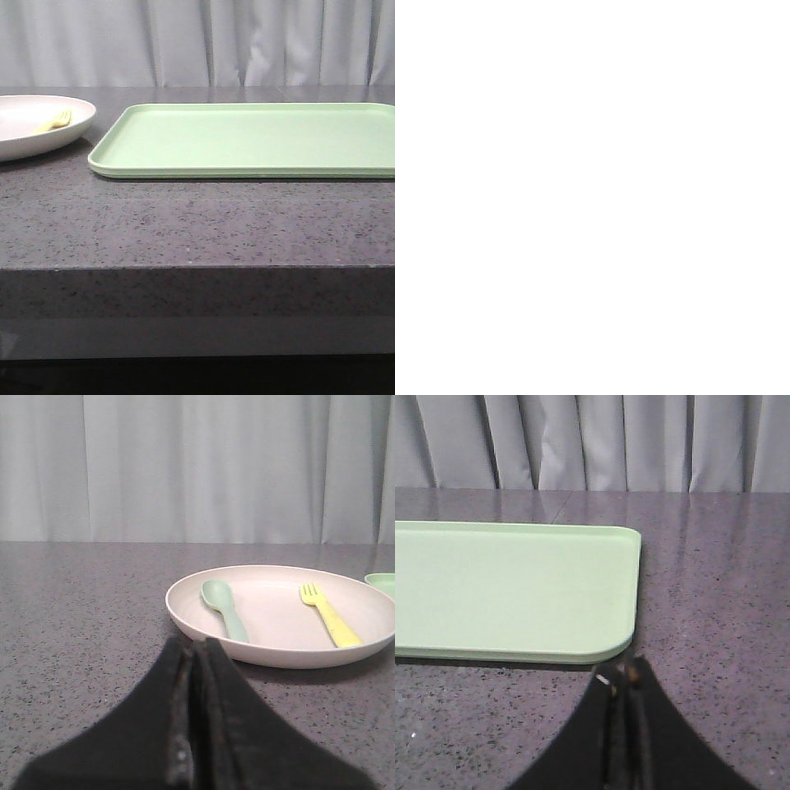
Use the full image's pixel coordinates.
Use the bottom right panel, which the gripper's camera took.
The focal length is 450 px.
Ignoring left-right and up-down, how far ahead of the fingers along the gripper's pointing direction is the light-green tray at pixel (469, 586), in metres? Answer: Roughly 0.27 metres.
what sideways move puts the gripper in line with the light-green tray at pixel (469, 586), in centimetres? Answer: 13 centimetres to the left, approximately.
